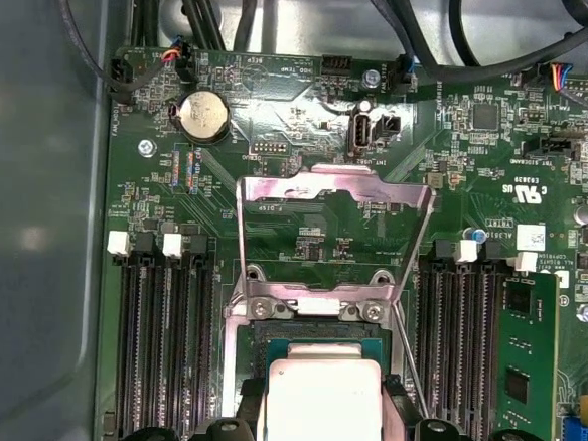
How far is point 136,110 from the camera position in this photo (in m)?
0.171

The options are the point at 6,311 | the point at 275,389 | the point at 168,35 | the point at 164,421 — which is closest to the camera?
the point at 6,311

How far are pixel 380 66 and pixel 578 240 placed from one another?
0.386ft

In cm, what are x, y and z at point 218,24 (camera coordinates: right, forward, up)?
(-3.6, 19.1, 9.3)

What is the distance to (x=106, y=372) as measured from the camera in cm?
16.3

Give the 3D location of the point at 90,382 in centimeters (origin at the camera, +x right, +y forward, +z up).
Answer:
(-8.3, 16.2, -6.6)

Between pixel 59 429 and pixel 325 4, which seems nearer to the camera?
pixel 59 429

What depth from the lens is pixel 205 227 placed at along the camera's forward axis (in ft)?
0.555

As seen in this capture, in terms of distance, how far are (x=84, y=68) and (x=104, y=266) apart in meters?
0.077

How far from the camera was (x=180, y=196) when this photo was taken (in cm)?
16.9

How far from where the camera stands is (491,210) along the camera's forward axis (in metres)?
0.174

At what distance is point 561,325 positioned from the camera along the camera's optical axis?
17.3cm

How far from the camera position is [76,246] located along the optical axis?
0.151 meters

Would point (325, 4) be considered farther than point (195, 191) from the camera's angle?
Yes

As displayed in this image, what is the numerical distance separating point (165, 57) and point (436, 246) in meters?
0.126

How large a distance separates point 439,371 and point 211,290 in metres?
0.102

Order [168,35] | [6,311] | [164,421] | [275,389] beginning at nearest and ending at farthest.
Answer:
[6,311] < [275,389] < [164,421] < [168,35]

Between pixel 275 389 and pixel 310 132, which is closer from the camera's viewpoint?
pixel 275 389

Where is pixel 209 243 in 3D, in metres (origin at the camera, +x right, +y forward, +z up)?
(-0.035, 0.169, -0.010)

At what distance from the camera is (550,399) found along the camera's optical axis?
0.139 m

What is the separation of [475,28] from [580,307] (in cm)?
13.8

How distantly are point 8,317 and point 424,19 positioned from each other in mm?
207

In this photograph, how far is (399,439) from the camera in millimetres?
118
